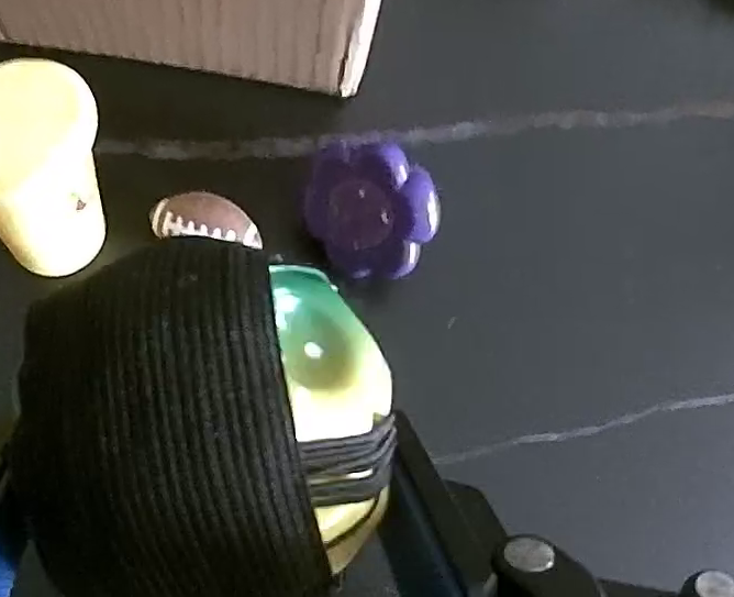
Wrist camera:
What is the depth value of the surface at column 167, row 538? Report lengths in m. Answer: 0.077 m.
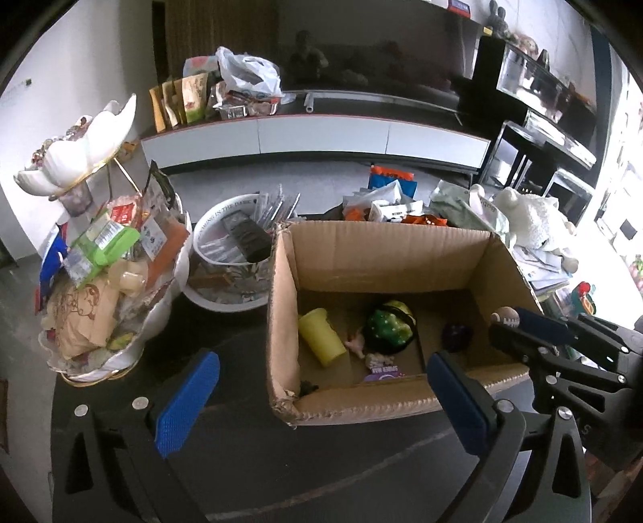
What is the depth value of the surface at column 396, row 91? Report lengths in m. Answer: 1.128 m.
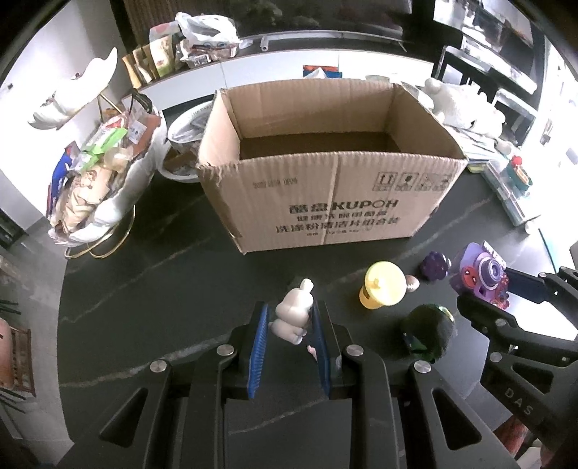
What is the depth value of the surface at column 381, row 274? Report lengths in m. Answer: 0.202 m.
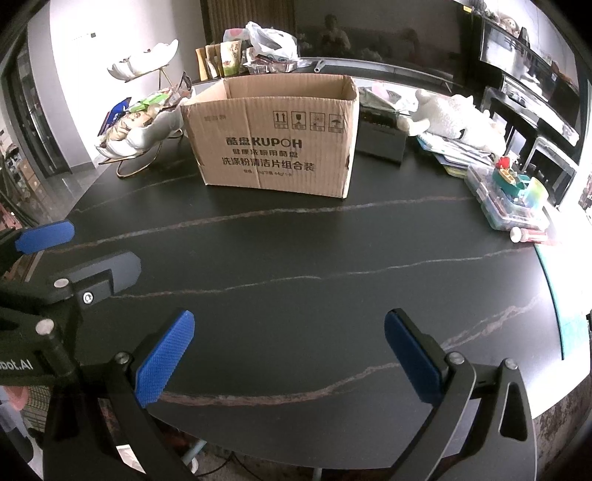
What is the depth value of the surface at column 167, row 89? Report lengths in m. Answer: 0.431 m.
